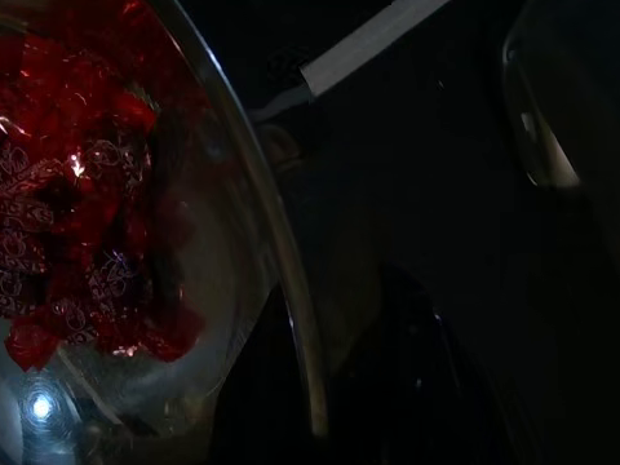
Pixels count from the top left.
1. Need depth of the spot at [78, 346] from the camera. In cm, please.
15.3
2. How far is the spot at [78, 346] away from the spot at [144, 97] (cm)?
7.5
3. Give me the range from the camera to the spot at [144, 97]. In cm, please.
13.3
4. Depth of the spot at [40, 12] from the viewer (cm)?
13.0
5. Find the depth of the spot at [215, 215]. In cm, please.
12.9
